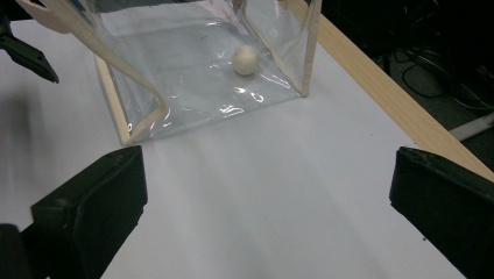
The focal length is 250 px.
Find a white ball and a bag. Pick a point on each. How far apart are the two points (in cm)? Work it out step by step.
White ball: at (246, 59), depth ≈ 34.5 cm
Bag: at (203, 61), depth ≈ 37.4 cm
Difference in the image plane ≈ 6.4 cm
Depth difference = 37.4 − 34.5 = 2.9 cm
Total distance = √(difference in the image plane² + depth difference²) = √(6.4² + 2.9²) = 7.0 cm
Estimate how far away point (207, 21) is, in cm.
43.2
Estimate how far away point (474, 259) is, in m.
0.063
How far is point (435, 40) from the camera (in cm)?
161.6
